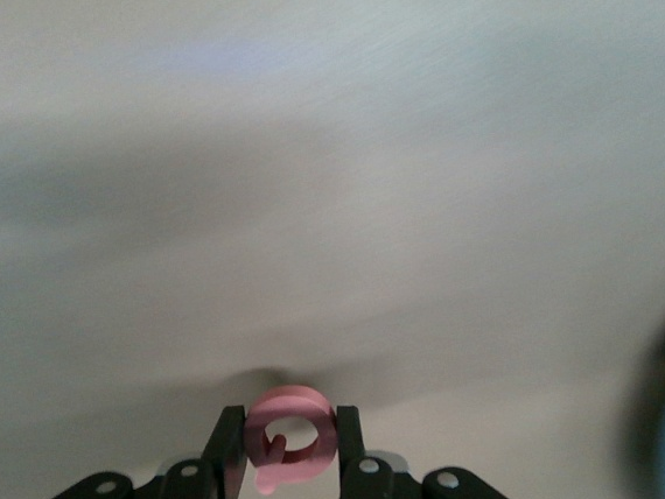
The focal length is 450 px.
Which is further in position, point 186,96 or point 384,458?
point 186,96

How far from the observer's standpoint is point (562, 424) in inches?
8.04

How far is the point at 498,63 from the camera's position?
155 millimetres

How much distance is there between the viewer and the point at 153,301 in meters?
0.15

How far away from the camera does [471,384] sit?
0.19 metres

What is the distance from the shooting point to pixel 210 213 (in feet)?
0.49

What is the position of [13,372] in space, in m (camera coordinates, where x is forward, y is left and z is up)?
(0.151, 0.111, -0.043)

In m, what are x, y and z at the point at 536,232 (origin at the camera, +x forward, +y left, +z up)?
(0.175, -0.078, 0.006)

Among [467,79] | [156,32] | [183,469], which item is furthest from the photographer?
[467,79]

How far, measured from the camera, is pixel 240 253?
0.510ft

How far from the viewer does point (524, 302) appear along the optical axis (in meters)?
0.18

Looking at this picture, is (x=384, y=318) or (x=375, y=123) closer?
(x=375, y=123)

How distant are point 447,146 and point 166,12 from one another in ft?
0.32

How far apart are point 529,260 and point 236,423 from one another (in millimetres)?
125

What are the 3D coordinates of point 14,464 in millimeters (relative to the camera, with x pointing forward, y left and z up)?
(160, 118, -80)

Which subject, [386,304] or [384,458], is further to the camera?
[386,304]

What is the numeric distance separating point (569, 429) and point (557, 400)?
19mm

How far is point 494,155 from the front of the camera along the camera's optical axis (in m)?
0.16

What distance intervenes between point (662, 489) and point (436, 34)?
0.24 m

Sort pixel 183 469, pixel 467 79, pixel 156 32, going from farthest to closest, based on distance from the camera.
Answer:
pixel 467 79 > pixel 156 32 > pixel 183 469

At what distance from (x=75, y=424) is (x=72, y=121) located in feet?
0.35

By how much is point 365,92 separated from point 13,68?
0.10m

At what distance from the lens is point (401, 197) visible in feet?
0.53
